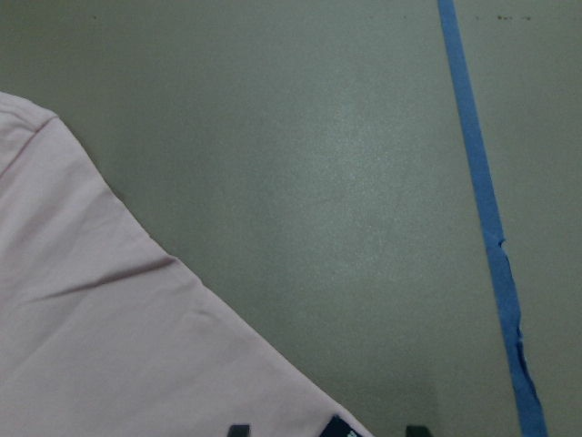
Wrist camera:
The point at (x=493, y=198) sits 8.0 inches from the camera.
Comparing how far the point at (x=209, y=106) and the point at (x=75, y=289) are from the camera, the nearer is the point at (x=75, y=289).
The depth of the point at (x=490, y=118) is 8.8 inches.
